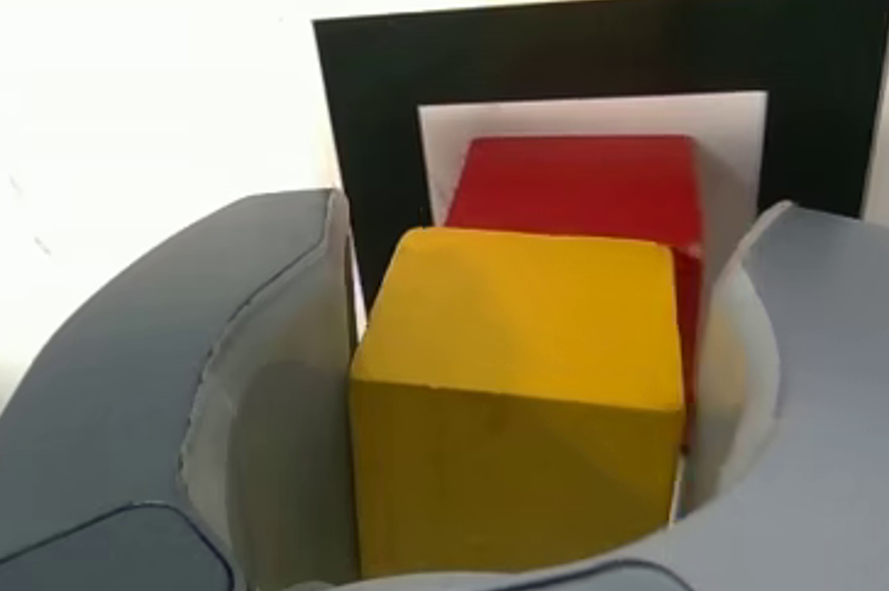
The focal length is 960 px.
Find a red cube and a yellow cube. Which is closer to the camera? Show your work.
Red cube: at (570, 186), depth ≈ 16.3 cm
Yellow cube: at (516, 372), depth ≈ 11.3 cm
Depths: 11.3 < 16.3
Closer: yellow cube
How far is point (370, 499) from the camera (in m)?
0.121
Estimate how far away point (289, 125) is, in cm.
19.2
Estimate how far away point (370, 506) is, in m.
0.121
